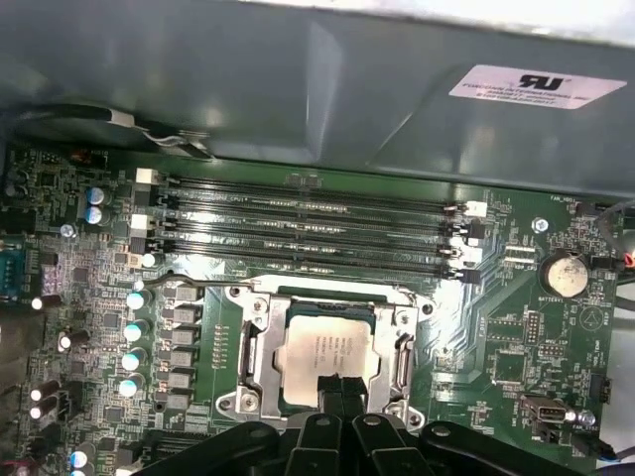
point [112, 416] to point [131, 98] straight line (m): 0.153
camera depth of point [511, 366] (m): 0.198
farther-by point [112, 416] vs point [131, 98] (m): 0.063
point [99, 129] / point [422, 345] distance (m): 0.176
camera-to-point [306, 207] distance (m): 0.192
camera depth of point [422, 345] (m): 0.196
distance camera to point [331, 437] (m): 0.101
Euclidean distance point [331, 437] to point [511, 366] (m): 0.137
